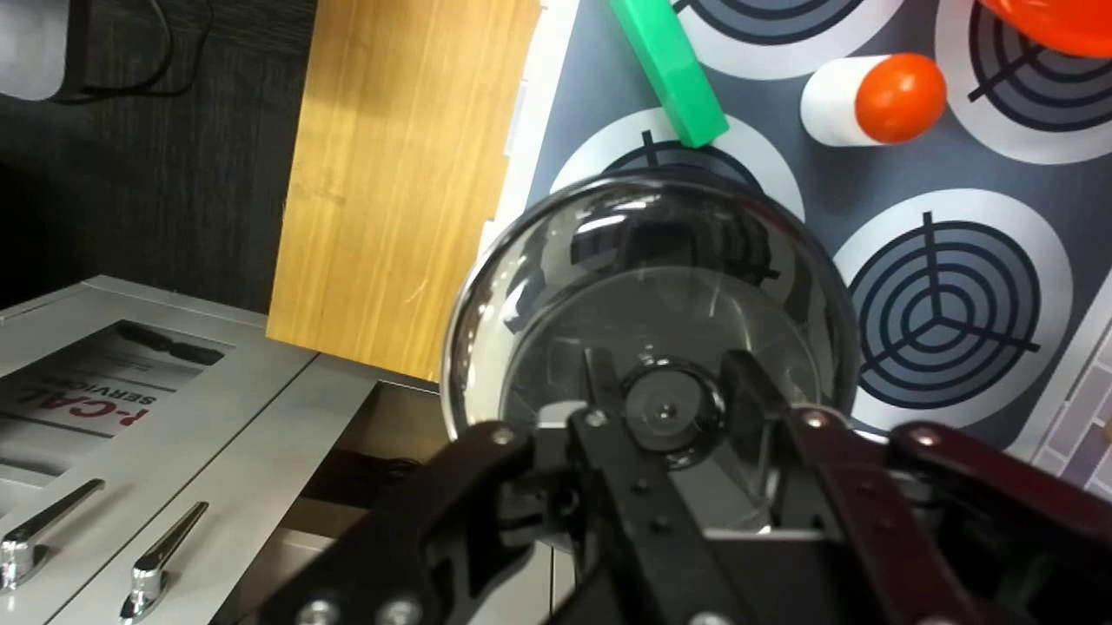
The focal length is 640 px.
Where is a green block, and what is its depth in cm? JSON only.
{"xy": [638, 27], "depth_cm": 23.8}
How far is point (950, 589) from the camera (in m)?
0.075
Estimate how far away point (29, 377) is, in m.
0.883
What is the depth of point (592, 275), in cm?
18.3
